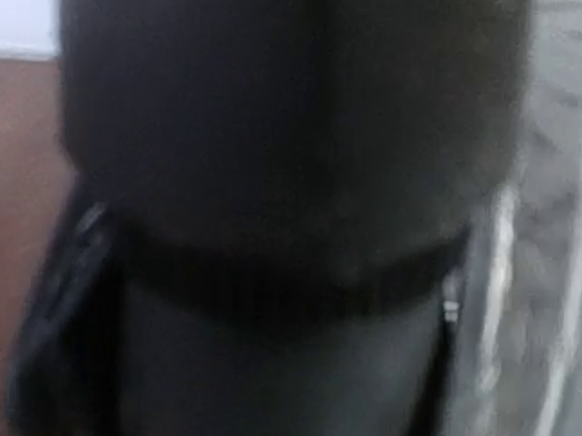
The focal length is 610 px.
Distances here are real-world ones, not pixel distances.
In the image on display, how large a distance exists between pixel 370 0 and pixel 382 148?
0.034 feet

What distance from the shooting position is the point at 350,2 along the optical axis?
3.9cm

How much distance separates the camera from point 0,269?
1.160 ft

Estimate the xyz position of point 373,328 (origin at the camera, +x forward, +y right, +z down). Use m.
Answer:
(0.046, 0.006, 0.008)

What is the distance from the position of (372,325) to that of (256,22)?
24 millimetres

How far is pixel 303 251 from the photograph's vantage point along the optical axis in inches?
1.68

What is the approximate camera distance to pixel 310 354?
0.148ft

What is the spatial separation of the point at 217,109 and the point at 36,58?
58.3 cm

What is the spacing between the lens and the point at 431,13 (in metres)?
0.040

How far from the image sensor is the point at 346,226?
0.043m

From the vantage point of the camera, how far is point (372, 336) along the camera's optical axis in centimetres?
4.6

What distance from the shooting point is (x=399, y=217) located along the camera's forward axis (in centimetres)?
4.3

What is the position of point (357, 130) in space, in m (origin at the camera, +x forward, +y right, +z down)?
(0.041, 0.005, -0.006)

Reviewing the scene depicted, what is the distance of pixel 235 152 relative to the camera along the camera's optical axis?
41mm

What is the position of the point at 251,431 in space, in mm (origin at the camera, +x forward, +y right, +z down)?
(47, -3, 17)

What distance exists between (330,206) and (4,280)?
14.10 inches
